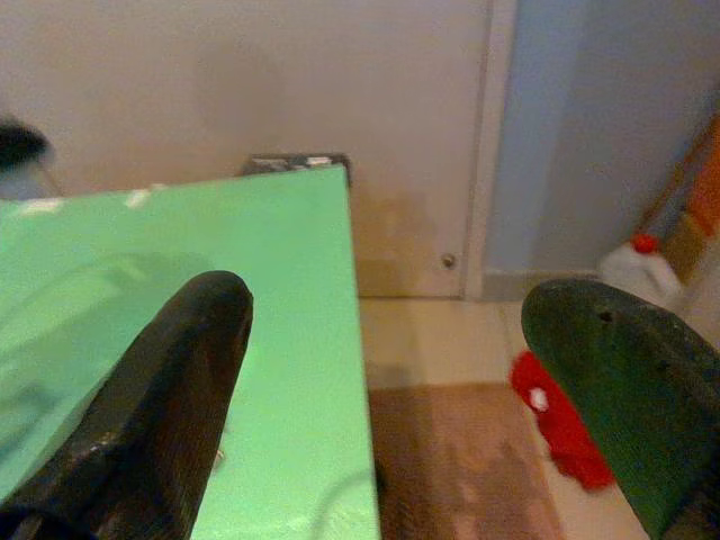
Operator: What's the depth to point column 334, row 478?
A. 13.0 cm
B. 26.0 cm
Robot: B
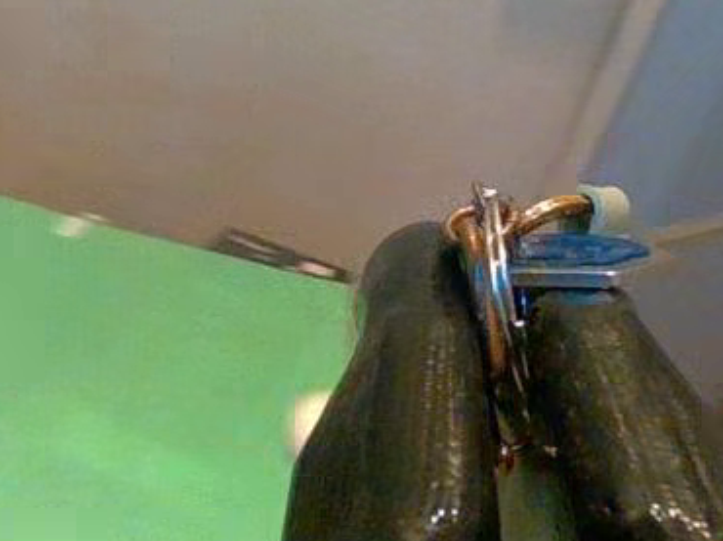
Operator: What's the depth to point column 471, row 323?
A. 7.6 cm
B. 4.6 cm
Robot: A
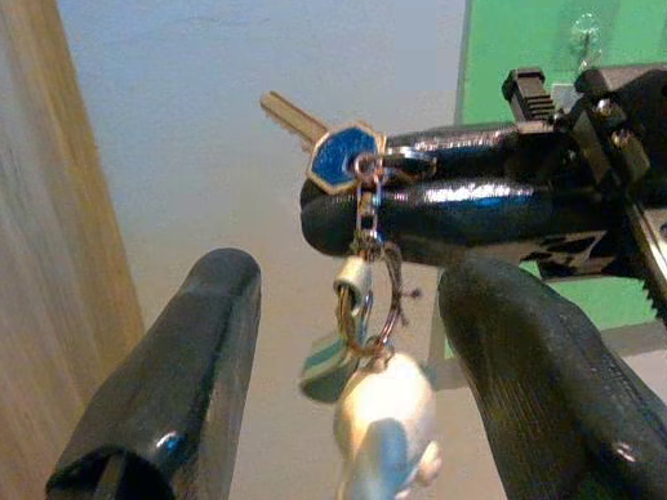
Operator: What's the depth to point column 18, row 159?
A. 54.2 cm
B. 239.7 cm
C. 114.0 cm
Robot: A
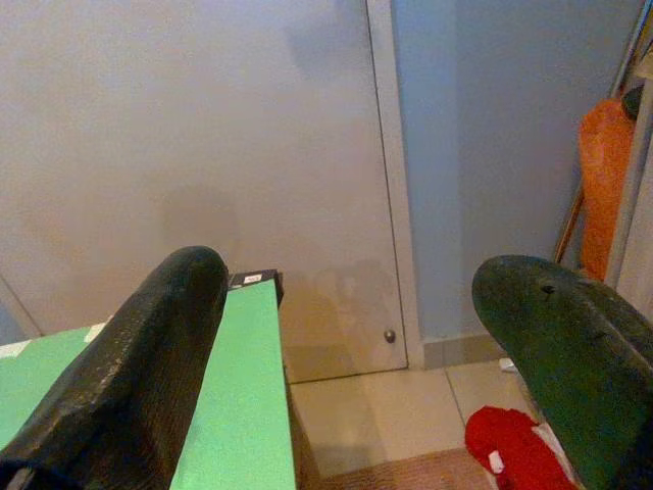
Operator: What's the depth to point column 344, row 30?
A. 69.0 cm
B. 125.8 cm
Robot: A
